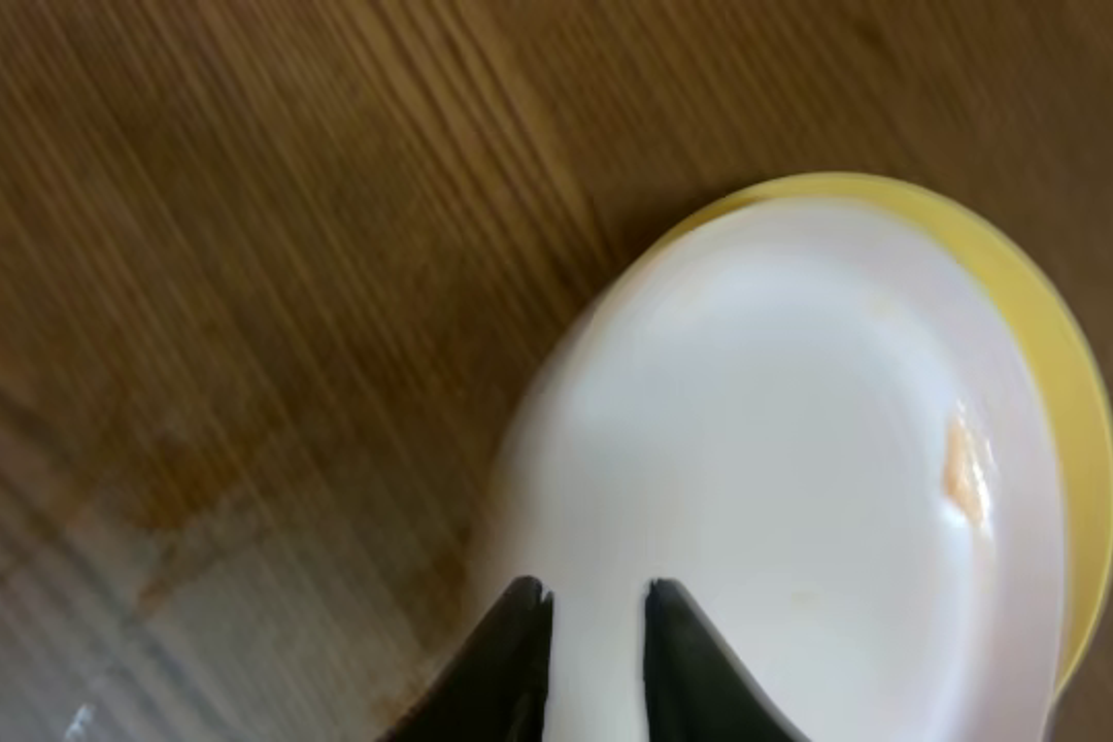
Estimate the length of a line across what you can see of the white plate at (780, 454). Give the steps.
Real size ~ 17.7 cm
Opposite edges: (508, 469), (1056, 469)
Size in the image = 1056 - 508 = 548 px
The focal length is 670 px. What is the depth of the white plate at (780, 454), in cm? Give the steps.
Distance = focal length * real size / size in the image = 670 * 17.7 / 548 = 21.6 cm
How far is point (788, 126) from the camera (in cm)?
23.5
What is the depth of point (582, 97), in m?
0.220
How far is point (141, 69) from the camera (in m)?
0.194
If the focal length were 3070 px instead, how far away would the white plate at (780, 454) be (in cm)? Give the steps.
Distance = focal length * real size / size in the image = 3070 * 17.7 / 548 = 99.2 cm
